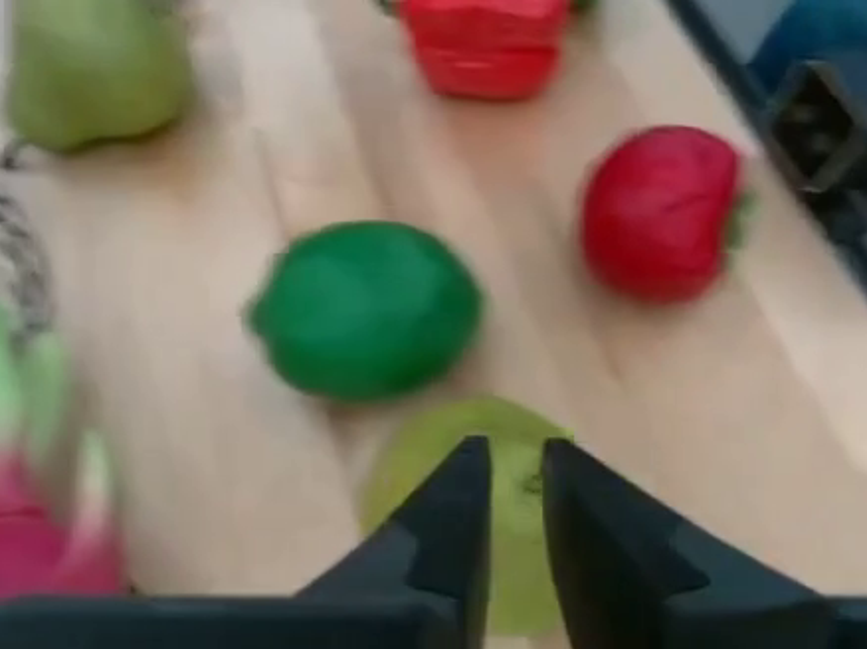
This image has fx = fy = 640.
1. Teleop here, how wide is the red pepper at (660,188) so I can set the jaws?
5.2 cm
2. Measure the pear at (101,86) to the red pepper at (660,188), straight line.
24.5 cm
